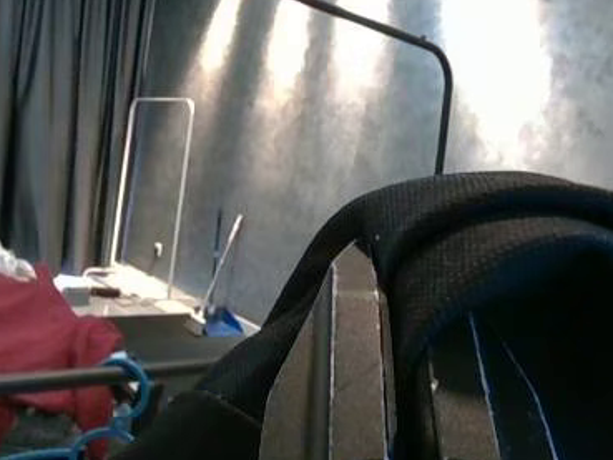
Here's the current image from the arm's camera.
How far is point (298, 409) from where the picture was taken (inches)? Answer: The camera is 2.8in from point (298, 409).
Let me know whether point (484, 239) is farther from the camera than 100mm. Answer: no
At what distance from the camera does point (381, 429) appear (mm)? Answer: Looks like 67mm.
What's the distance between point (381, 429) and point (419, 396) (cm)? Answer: Roughly 0.8cm.
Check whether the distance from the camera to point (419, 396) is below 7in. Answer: yes
